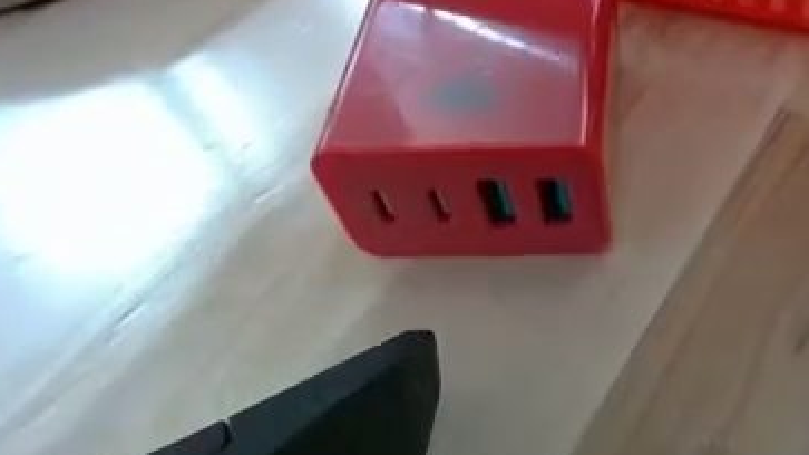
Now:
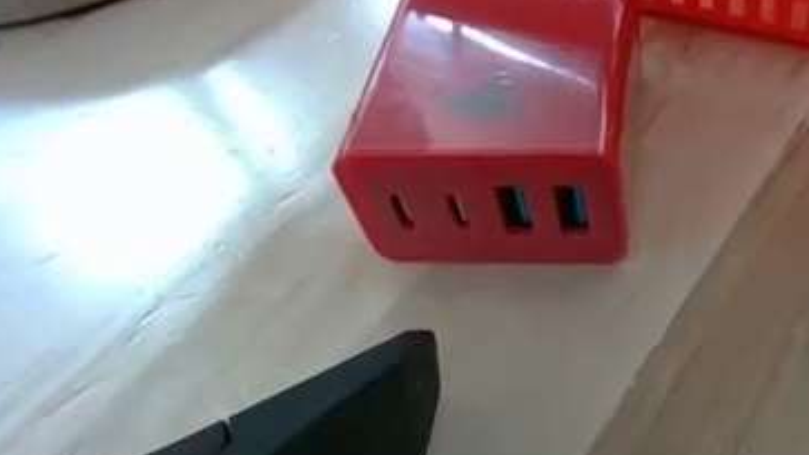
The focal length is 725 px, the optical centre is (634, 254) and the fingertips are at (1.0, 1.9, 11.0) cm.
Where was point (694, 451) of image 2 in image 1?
[683, 441]
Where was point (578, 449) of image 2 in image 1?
[564, 440]
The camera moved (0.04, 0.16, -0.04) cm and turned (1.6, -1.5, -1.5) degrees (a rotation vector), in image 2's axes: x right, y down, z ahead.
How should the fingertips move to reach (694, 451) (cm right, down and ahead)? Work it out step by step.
Same point in image 1: (683, 441)
Lens distortion: small
With the camera's turn undone = (683, 441) rotated by (-1.6, 1.5, 1.5) degrees = (697, 465)
Shift in y = 465 - 451 = 14 px
Pixels from centre = 465 - 254 = 211 px
Depth = (focal length · move down - pixels from centre · move ahead) / shift = (725 · 0.16 - 211 · (-0.04)) / 14 = (116 - (-8.44)) / 14 = 124.44 / 14 = 8.9 cm
Right of the camera = (x - centre x) · depth / focal length = (694 - 634) · 8.9 / 725 = 0.7 cm
Down from the camera = (y - centre y) · depth / focal length = (451 - 254) · 8.9 / 725 = 2.4 cm
Offset = (right, down, depth) - fingertips = (0.7, 2.4, 8.9) - (1.0, 1.9, 11.0) = (-0.3, 0.5, -2.1) cm
Between the fingers? yes
